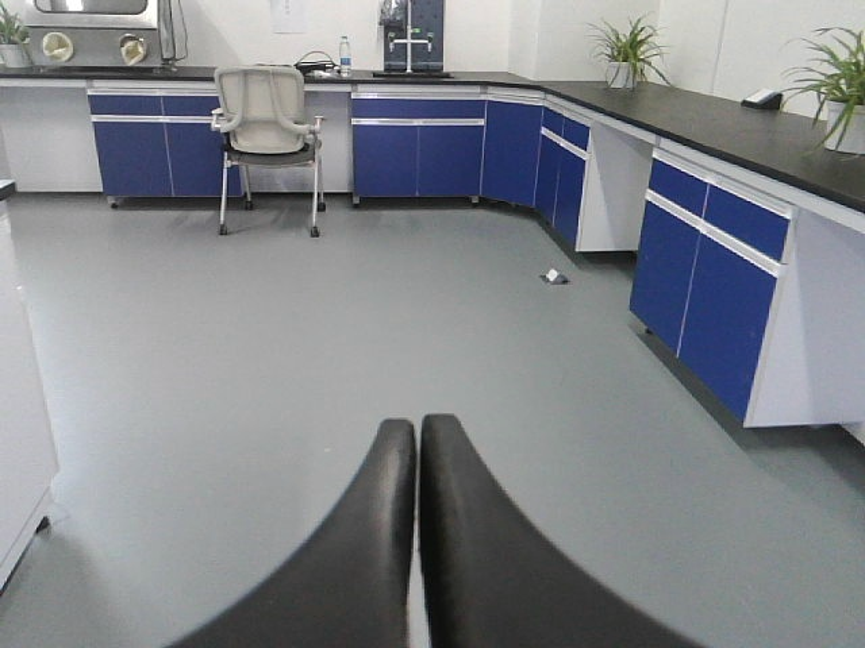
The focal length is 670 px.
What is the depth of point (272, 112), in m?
3.331
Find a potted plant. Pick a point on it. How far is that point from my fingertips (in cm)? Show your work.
Where the fingertips would meet: pixel (419, 458), depth: about 12.0 cm
Potted plant: pixel (631, 50), depth: about 346.5 cm
Forward = object depth - fingertip depth = 346.5 - 12.0 = 334.5 cm
Right of the fingertips: about 110.4 cm
Down from the fingertips: about -128.1 cm
Distance = sqrt(forward^2 + right^2 + down^2) = sqrt(334.5^2 + 110.4^2 + (-128.1)^2) = 374.8 cm
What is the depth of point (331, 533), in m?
0.080
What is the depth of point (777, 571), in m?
1.427
